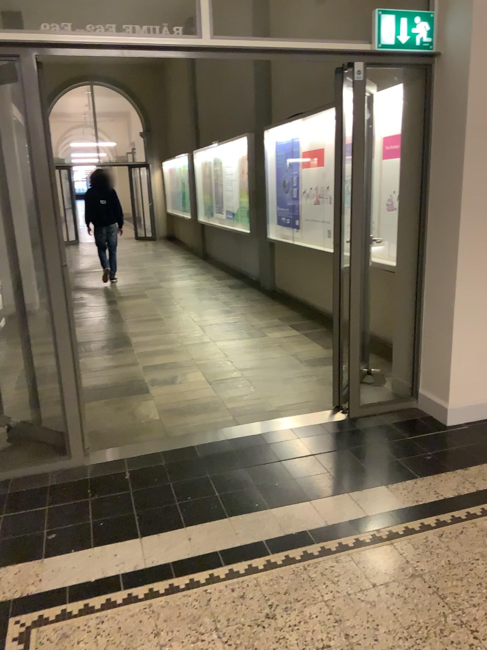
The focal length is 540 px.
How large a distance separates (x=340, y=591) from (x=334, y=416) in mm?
1545

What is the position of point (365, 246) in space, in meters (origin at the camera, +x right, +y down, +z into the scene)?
(0.73, -0.43, 3.20)

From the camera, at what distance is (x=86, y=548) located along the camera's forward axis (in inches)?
90.3

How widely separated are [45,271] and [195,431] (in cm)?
133

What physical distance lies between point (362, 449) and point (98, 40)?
2517mm

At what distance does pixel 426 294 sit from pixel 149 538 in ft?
7.08

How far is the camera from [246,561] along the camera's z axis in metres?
2.18

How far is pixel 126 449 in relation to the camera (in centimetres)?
314

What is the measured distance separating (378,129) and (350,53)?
70 cm

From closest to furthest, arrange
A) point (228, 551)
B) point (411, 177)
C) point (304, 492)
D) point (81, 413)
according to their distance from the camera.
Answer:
1. point (228, 551)
2. point (304, 492)
3. point (411, 177)
4. point (81, 413)

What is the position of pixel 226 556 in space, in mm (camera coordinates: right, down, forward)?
(-68, 977, 2211)

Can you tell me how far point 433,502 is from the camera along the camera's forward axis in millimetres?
2514

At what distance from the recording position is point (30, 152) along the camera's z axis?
8.58 ft

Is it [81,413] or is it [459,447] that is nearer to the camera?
[459,447]

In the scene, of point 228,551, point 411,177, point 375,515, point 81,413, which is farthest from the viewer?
point 81,413

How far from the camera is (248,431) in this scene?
3328mm

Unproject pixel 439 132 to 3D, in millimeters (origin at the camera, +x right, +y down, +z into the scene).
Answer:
(1124, -1063, 3084)

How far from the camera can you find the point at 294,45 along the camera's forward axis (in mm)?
2855

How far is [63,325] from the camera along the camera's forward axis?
2826mm

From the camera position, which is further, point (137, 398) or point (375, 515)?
point (137, 398)

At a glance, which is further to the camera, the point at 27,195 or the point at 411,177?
the point at 411,177

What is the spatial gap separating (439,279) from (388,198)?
0.73 m

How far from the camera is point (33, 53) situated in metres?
2.54
